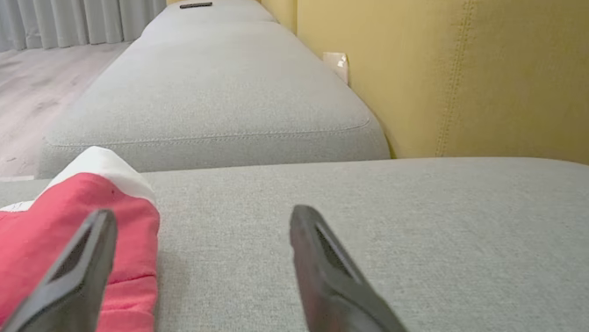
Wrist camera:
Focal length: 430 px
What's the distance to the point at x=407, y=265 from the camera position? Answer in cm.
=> 29.7 centimeters
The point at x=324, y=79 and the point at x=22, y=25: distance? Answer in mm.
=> 3498 millimeters
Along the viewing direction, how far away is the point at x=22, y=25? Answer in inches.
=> 129.0 inches
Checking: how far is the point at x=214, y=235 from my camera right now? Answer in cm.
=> 31.1 centimeters
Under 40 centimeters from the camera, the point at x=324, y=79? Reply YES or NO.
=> NO
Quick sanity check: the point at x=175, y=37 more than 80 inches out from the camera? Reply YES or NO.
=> NO
